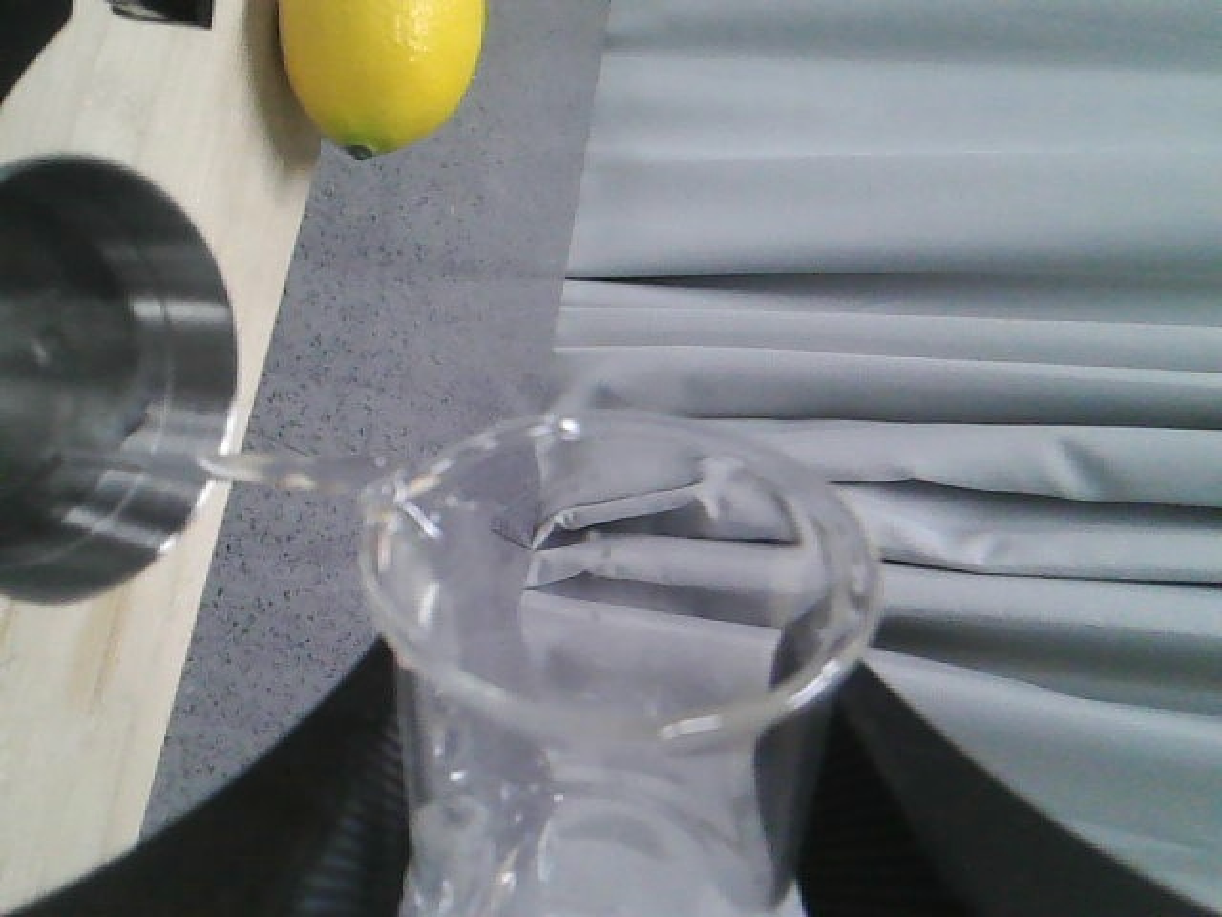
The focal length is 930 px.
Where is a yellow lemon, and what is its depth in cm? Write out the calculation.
Position in the image: (379, 67)
Opposite edges: (289, 80), (472, 80)
Apparent size = 472 - 289 = 183 px
Real size ≈ 5.9 cm
Distance from the camera = focal length · real size / apparent size = 930 · 5.9 / 183 = 30.0 cm
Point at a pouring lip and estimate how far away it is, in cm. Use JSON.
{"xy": [621, 629], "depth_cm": 13.6}
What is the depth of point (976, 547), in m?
0.569
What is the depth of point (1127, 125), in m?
0.656
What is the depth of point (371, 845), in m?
0.085
